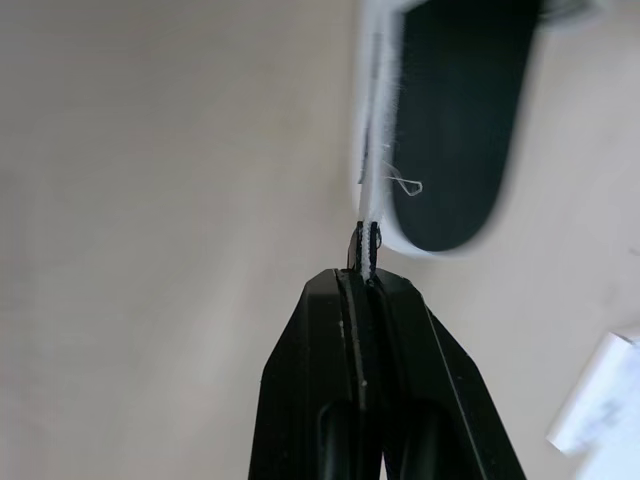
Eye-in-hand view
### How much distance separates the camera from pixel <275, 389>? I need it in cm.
6.1cm

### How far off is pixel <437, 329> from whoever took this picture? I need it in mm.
69mm

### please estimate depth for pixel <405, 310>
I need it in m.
0.070m

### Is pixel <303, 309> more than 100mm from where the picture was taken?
no

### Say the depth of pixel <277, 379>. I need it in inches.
2.5in

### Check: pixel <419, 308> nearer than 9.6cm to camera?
yes

